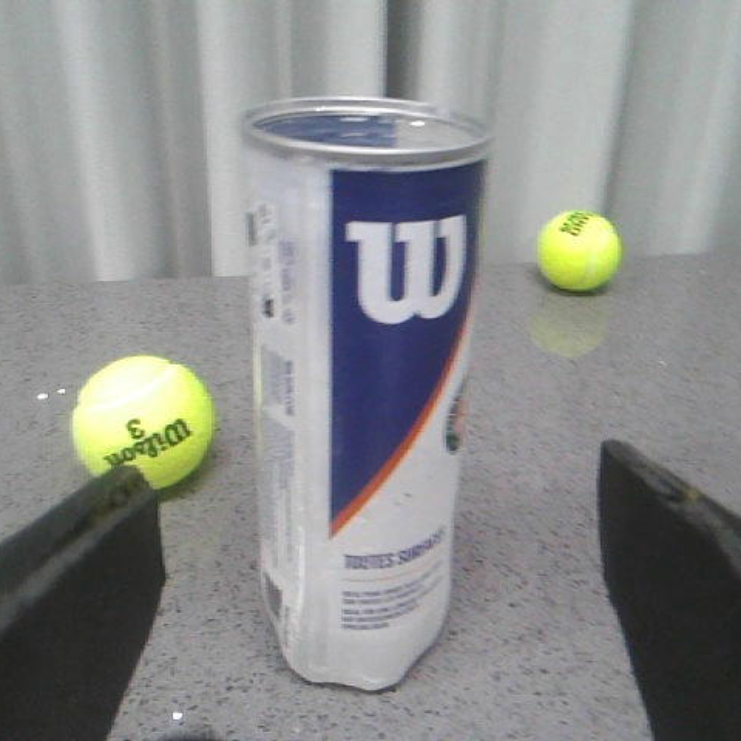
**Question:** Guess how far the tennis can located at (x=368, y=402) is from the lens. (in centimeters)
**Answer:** 23 centimeters

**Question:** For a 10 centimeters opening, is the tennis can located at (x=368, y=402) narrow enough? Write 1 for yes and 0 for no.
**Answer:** 1

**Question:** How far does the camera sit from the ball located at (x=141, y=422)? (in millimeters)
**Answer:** 353 millimeters

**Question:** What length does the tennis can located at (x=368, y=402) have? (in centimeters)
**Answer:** 21 centimeters

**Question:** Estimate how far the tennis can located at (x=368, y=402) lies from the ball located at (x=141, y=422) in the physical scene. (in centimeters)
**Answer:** 16 centimeters

